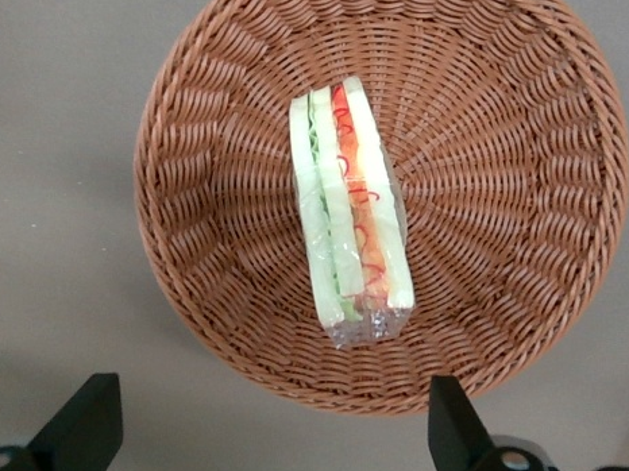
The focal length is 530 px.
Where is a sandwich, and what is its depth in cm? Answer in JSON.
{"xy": [348, 208], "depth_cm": 27.2}
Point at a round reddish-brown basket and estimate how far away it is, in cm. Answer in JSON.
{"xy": [220, 154], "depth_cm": 35.2}
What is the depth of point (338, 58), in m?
0.33
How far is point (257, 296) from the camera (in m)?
0.37
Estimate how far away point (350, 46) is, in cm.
33.2
